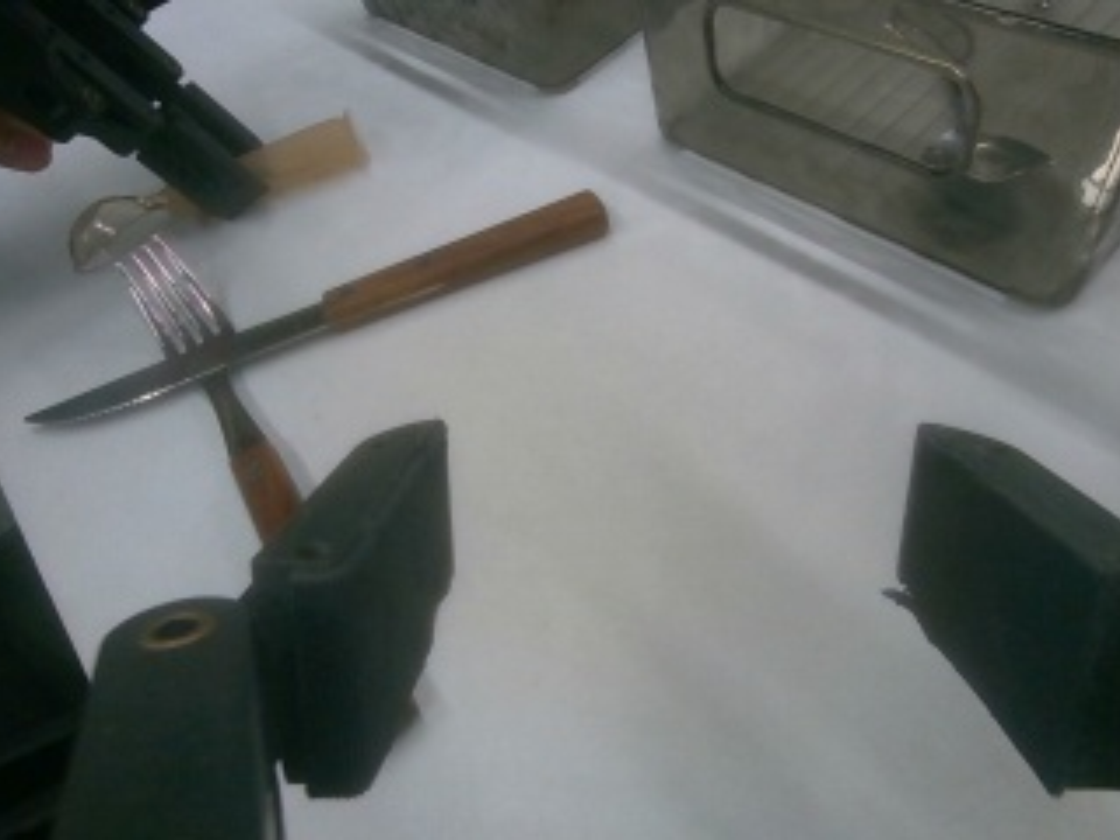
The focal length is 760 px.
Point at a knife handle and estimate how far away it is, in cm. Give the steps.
Pixel: (565, 222)
Opposite edges: (323, 315), (604, 209)
Size in the image = √((604 - 323)² + (315 - 209)²) = 300 px
Real size ≈ 9.8 cm
Depth = focal length · real size / size in the image = 760 · 9.8 / 300 = 24.8 cm
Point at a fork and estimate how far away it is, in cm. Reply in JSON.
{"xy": [183, 316], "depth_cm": 26.9}
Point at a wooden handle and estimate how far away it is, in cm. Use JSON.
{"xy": [267, 484], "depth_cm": 21.0}
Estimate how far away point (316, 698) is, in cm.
6.8
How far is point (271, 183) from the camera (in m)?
0.301
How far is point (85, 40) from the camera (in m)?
0.259
